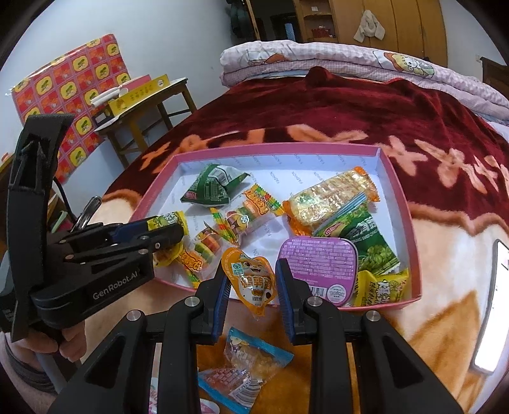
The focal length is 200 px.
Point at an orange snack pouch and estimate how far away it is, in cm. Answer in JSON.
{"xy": [253, 280], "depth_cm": 10.6}
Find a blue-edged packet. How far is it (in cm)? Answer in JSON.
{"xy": [245, 366], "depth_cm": 9.6}
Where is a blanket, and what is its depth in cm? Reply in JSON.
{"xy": [350, 105], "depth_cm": 36.4}
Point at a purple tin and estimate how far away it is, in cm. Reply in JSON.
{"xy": [318, 264], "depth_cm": 12.4}
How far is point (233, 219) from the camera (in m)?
0.173
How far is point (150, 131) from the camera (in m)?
1.300
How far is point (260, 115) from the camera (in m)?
0.384
